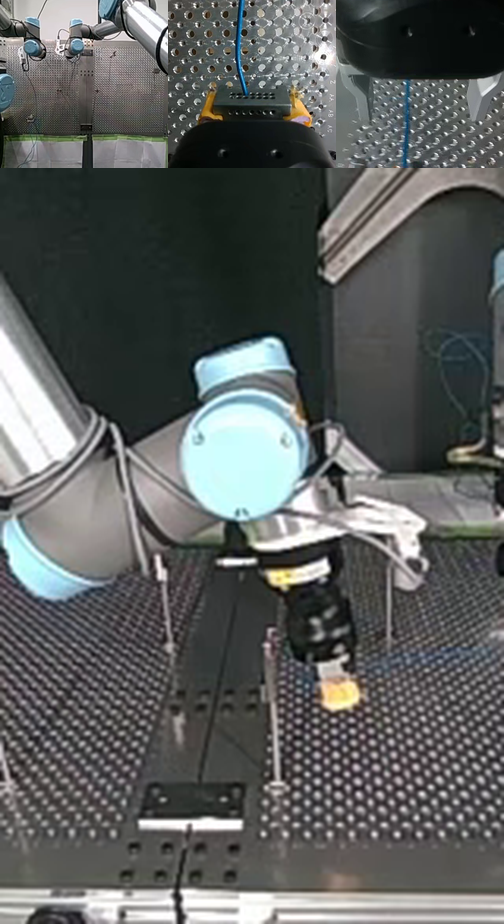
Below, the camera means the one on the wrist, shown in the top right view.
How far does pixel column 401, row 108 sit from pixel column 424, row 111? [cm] 3.1 centimeters
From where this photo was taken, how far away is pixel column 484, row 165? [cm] 31.4 centimeters
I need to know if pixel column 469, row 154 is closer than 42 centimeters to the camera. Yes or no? yes
